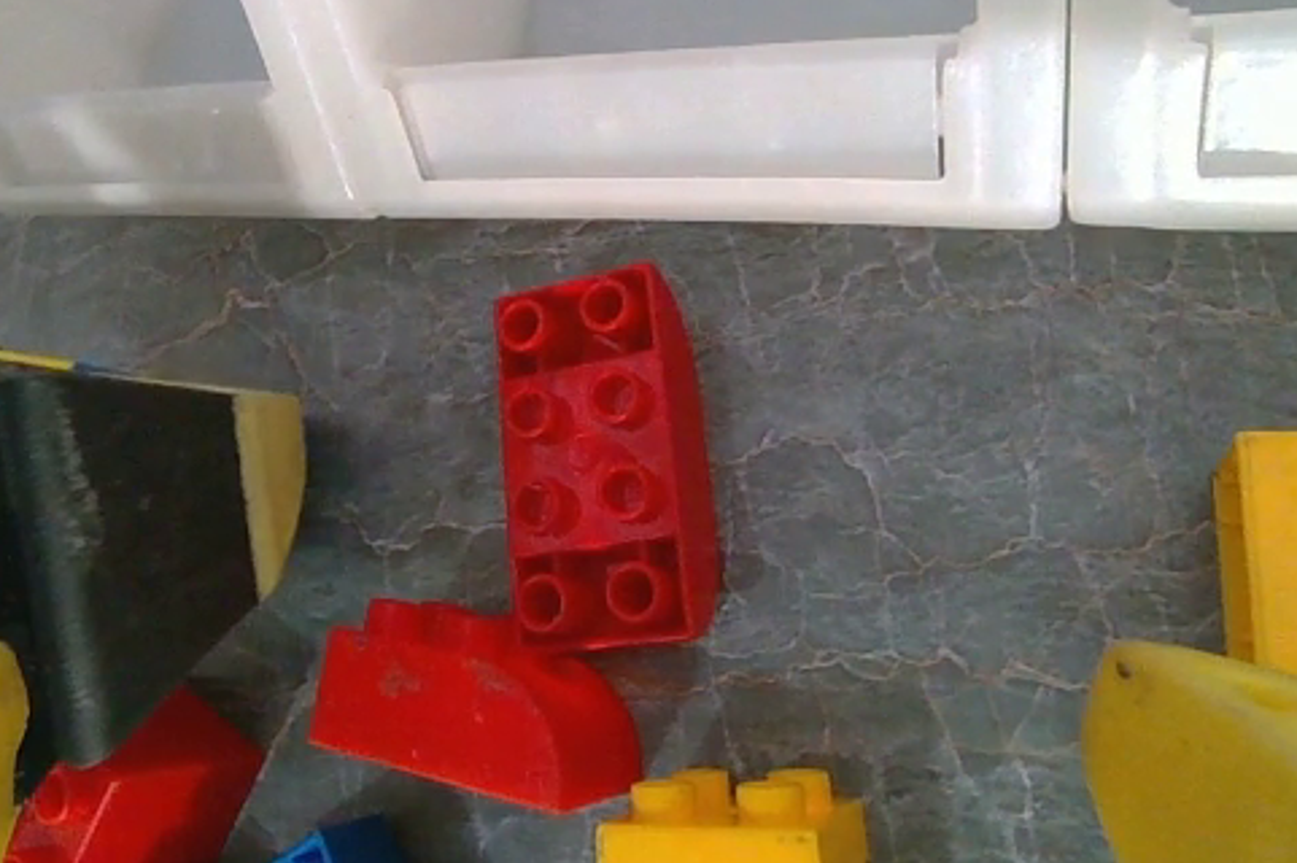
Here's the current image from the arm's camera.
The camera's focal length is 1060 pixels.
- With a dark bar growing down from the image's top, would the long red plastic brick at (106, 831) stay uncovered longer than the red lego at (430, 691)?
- yes
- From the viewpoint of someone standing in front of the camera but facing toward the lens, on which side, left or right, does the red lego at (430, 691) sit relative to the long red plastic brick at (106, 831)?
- left
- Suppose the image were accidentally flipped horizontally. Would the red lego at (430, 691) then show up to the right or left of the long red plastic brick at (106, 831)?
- left
